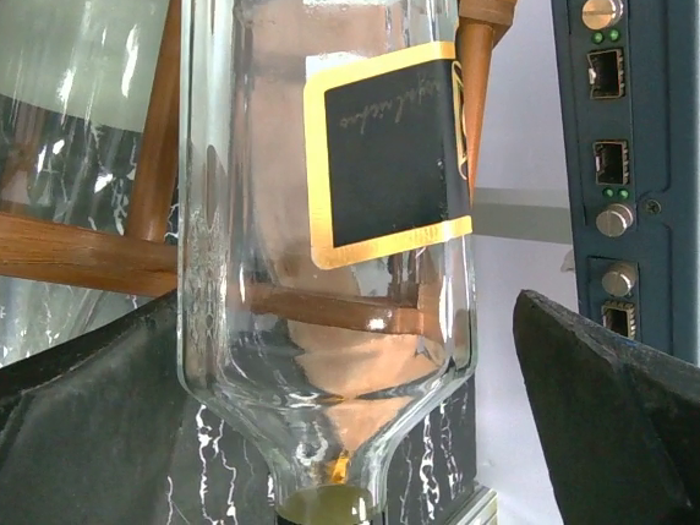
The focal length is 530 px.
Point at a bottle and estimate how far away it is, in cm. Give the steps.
Position in the image: (331, 304)
Edges: (182, 231), (469, 231)
Span in the image = 469 - 182 = 287 px
Real span ≈ 6.0 cm
Distance = focal length · real span / span in the image = 530 · 6.0 / 287 = 11.1 cm
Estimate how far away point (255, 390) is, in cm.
10.5
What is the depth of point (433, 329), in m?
0.108
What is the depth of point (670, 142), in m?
0.163
